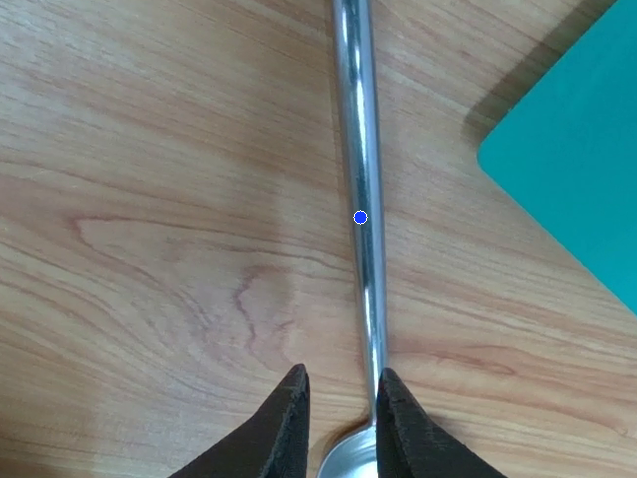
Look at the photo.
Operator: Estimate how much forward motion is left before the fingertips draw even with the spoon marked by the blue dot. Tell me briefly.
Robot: Roughly 0.026 meters.
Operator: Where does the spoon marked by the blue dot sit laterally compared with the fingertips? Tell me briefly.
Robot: 0.004 meters to the right, roughly.
